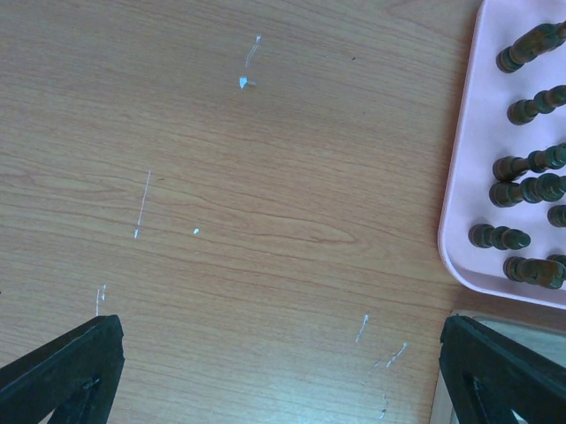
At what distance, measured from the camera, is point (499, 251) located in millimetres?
232

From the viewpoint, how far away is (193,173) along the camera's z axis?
0.754 ft

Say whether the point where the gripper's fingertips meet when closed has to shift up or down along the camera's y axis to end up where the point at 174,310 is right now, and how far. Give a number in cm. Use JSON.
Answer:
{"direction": "down", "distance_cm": 2.9}

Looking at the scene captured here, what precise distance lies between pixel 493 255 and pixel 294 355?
0.149 m

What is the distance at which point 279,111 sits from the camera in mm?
234

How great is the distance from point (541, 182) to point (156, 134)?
0.766 feet

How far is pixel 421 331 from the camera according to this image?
0.756 feet

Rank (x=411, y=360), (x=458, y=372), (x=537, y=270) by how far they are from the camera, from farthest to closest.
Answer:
1. (x=411, y=360)
2. (x=537, y=270)
3. (x=458, y=372)

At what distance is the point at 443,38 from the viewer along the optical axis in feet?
0.789

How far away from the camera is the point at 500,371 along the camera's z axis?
7.1cm

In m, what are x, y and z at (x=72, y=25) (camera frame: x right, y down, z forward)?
(-0.140, -0.128, 0.232)

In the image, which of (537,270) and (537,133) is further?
(537,133)

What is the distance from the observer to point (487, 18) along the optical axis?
238mm

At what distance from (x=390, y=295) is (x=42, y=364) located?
206mm

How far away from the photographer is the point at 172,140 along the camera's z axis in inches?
9.07

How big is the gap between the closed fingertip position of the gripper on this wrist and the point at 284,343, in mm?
141

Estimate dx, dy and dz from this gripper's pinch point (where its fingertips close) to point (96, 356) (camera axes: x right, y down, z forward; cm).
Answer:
(-4.4, 0.0, -1.4)

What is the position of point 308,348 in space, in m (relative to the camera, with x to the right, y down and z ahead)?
(0.019, 0.089, 0.227)

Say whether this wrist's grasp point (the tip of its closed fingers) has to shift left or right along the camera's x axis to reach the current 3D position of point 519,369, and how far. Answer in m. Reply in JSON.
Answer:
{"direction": "right", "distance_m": 0.045}

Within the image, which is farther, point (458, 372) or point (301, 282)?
point (301, 282)

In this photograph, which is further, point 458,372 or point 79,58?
point 79,58

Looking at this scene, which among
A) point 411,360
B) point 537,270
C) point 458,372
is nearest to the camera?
point 458,372

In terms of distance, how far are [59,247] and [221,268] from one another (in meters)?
0.107

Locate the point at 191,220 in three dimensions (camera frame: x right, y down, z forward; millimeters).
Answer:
(-58, 4, 228)

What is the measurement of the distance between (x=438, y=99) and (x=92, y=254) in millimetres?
256

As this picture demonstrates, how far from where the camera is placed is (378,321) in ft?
0.753

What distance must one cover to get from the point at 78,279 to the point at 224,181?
0.115m
